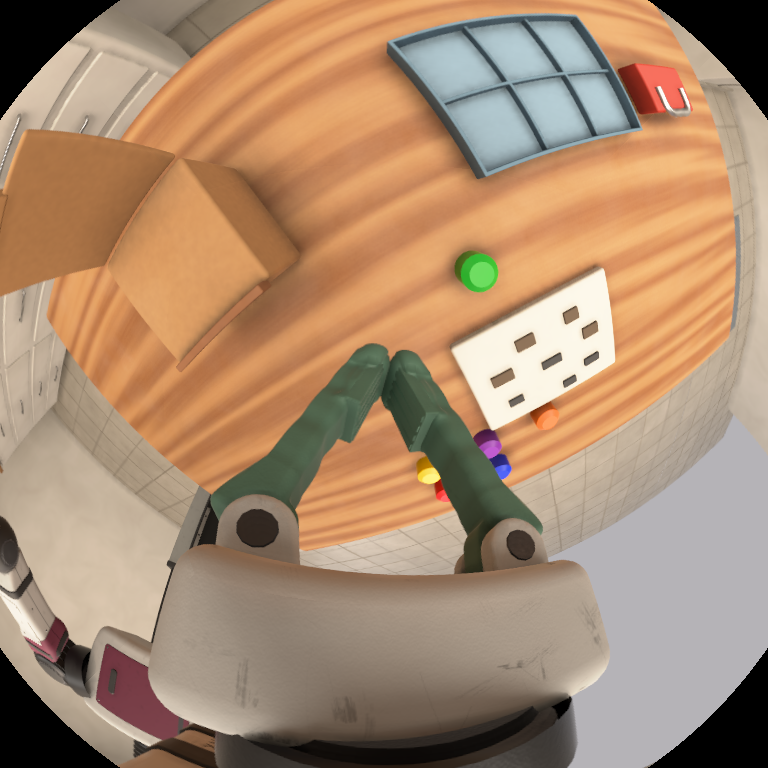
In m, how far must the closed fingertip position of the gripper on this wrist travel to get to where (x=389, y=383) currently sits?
0.012

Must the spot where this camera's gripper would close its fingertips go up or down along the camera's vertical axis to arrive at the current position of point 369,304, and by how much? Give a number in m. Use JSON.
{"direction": "up", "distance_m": 0.054}

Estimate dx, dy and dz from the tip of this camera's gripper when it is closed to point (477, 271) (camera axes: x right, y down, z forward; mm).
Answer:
(62, -69, 35)

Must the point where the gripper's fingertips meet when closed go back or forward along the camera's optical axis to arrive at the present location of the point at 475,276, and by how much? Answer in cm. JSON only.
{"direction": "forward", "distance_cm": 3.7}

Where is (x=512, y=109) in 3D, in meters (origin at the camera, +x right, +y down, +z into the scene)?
(0.089, -0.191, 0.113)

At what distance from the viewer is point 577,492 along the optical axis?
1.889 meters

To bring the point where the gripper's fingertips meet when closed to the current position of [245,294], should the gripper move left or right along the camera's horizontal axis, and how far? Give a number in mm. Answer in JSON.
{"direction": "left", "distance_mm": 72}

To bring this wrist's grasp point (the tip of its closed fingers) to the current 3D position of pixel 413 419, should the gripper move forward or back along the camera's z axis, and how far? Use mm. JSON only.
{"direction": "back", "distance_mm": 30}

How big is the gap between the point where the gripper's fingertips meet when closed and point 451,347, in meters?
0.101

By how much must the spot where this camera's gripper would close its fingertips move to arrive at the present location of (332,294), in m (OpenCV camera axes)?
(-0.039, -0.060, 0.064)

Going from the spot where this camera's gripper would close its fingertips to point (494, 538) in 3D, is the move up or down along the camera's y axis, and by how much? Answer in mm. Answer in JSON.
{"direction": "down", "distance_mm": 45}

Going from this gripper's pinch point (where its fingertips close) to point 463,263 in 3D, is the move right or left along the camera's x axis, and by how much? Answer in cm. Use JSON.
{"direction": "right", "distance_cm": 5.3}

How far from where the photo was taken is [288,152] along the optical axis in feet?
0.451

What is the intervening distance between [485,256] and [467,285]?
0.080ft

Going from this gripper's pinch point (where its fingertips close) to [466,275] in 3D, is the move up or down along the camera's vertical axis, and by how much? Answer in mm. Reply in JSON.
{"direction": "up", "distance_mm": 67}

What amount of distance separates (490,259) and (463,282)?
25mm

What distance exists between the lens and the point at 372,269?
0.623 feet

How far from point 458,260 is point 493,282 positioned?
2.9cm

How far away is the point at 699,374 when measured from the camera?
48.77 inches

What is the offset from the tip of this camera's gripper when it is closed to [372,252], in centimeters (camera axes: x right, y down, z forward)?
(-0.9, -8.6, 4.7)
